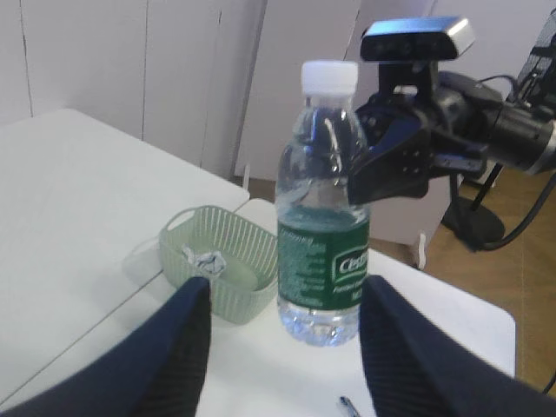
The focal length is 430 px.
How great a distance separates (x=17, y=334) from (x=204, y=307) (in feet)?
2.004

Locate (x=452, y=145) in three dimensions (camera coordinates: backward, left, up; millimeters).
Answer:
(-320, -130, 36)

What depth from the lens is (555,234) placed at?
312.9cm

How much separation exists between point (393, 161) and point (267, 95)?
2112 millimetres

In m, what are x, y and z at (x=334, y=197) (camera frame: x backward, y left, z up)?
(-0.276, -0.037, -0.002)

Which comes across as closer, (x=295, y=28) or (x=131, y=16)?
(x=131, y=16)

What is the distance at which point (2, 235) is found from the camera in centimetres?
73.5

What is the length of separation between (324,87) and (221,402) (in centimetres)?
47.4

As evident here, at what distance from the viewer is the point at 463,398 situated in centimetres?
6.5

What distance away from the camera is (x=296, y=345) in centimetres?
69.1

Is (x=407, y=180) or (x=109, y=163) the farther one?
(x=109, y=163)

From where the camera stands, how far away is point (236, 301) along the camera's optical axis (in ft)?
2.166

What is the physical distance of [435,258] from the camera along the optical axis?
8.399 feet

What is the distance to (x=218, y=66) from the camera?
6.330ft

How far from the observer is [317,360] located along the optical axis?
2.217 ft

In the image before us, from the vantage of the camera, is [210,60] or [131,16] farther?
[210,60]

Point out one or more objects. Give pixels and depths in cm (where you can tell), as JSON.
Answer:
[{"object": "clear water bottle", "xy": [323, 235]}, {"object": "basket", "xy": [230, 300], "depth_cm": 66.3}]

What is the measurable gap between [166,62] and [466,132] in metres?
1.372
